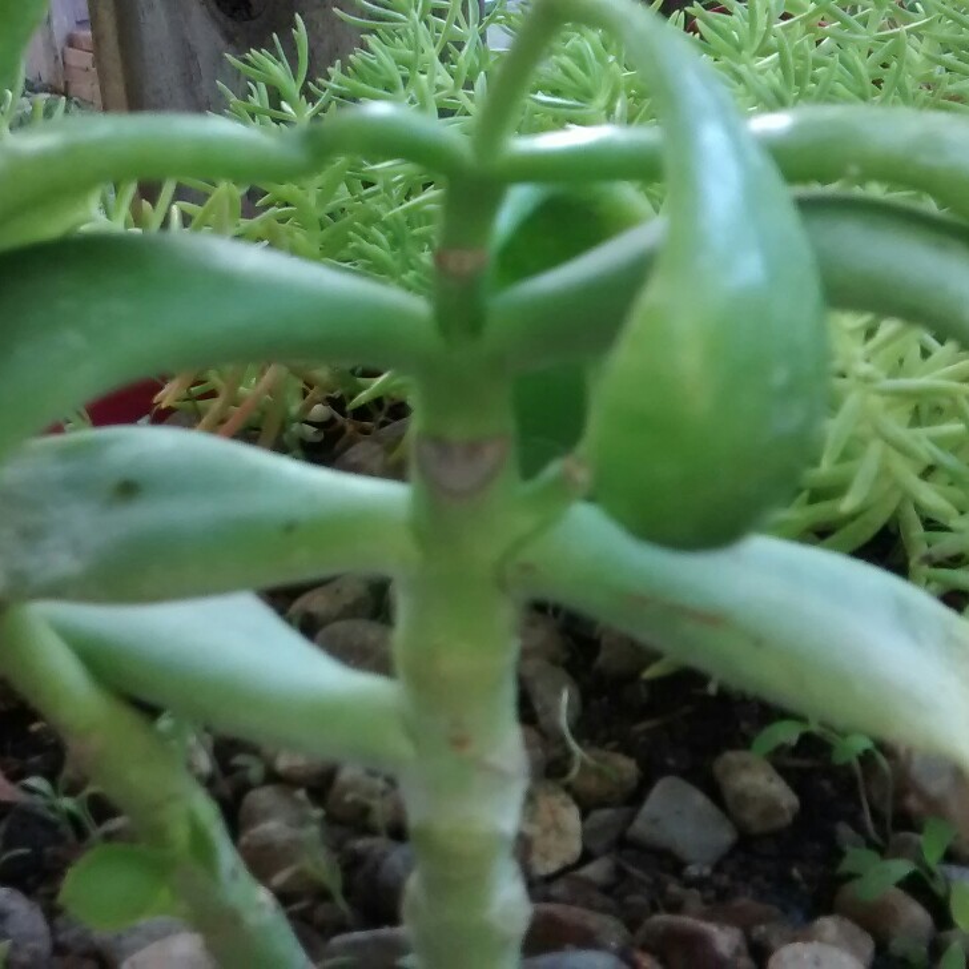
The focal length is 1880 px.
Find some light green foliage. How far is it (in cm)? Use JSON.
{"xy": [119, 887], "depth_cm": 24.4}
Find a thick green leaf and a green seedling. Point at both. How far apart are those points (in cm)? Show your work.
Thick green leaf: at (238, 674), depth ≈ 24.4 cm
Green seedling: at (839, 758), depth ≈ 32.5 cm
Offset in the image plane ≈ 9.6 cm
Depth offset = 32.5 - 24.4 = 8.1 cm
Distance = √(offset in the image plane² + depth offset²) = √(9.6² + 8.1²) = 12.6 cm
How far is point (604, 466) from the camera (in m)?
0.169
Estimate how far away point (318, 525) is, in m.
0.223
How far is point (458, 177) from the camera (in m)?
0.197
